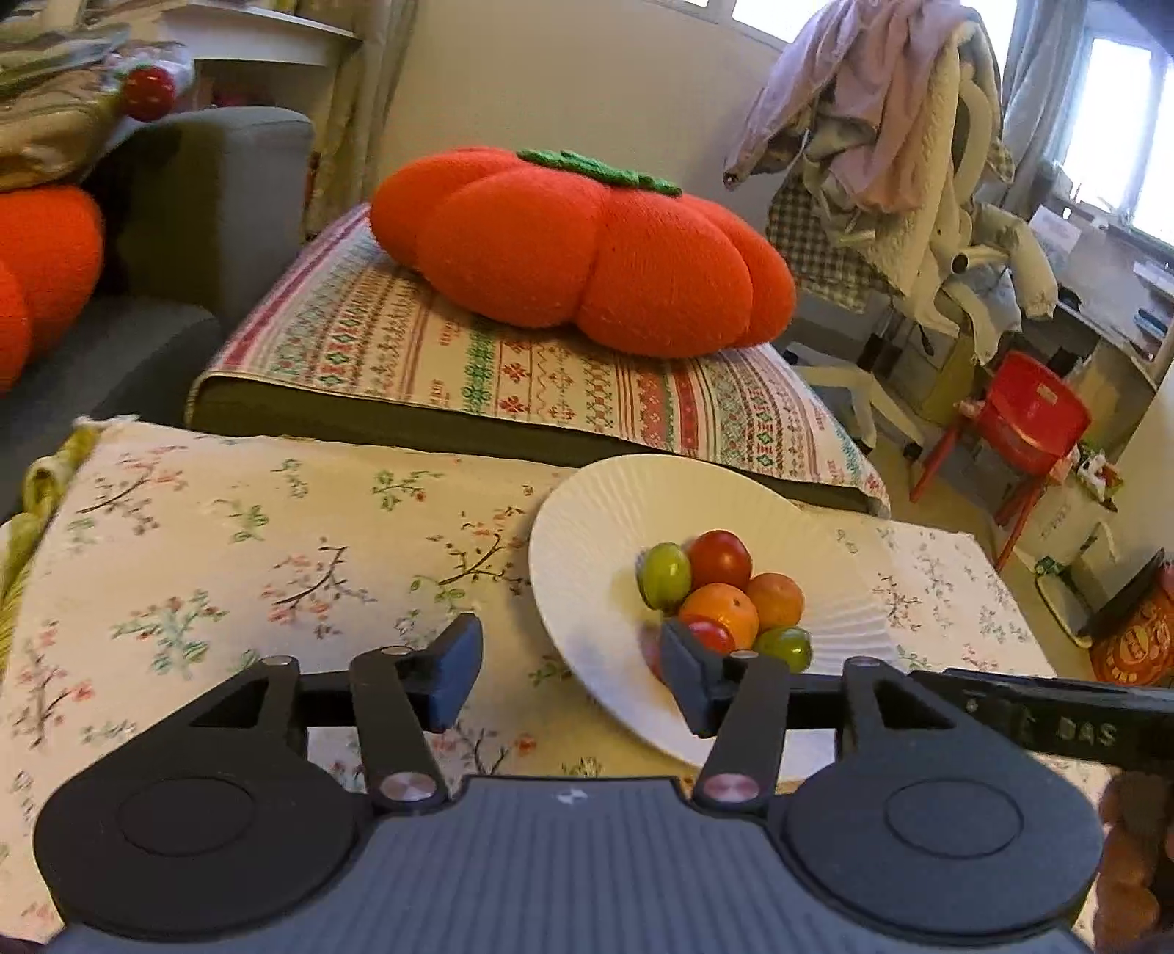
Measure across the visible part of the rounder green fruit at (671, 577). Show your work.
True size ≈ 2.8 cm
Endpoints: (637, 577), (690, 577)
Apparent size = 690 - 637 = 53 px
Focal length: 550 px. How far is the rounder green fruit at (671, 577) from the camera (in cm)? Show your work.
Depth = focal length × true size / apparent size = 550 × 2.8 / 53 = 29.1 cm
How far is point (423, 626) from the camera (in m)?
0.25
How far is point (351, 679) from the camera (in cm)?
8.9
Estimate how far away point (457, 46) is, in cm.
128.6
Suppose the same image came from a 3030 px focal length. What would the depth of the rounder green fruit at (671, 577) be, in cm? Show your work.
Depth = focal length × true size / apparent size = 3030 × 2.8 / 53 = 160.1 cm
